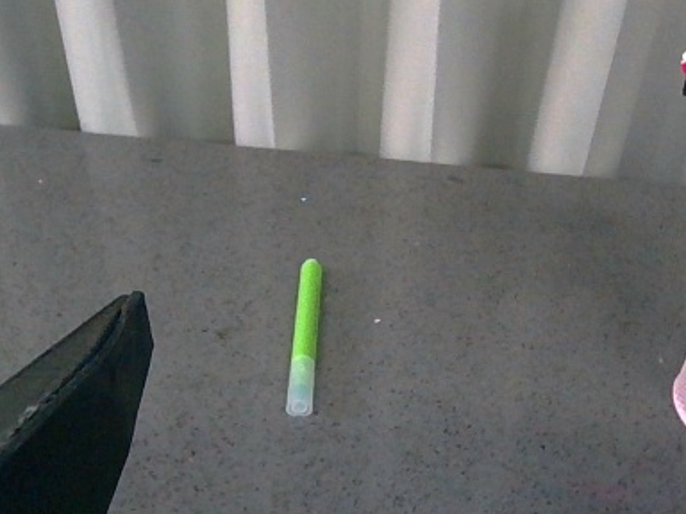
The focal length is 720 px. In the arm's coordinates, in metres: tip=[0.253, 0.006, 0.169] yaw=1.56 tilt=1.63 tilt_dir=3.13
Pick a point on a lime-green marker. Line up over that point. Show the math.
Lime-green marker: at (301, 386)
Spot straight below the gripper: below the image
Error right in the image ~ -0.039 m
Error up in the image ~ 0.252 m
Image right, in the arm's axes = (cos(yaw), sin(yaw)) = (cos(1.56), sin(1.56)) = (0.011, 1.000)
Image up, in the arm's axes = (-sin(yaw), cos(yaw)) = (-1.000, 0.011)
Move = error right * image right + error up * image up = -0.039 * (0.011, 1.000) + 0.252 * (-1.000, 0.011) = (-0.252, -0.036) m
New position = tip + move = (0.253, 0.006) + (-0.252, -0.036) = (0.001, -0.030) m
Length of the move = sqrt((-0.252)**2 + (-0.036)**2) = 0.255 m
Already lined up (within 0.02 m)? 0.255 >= 0.02, so no
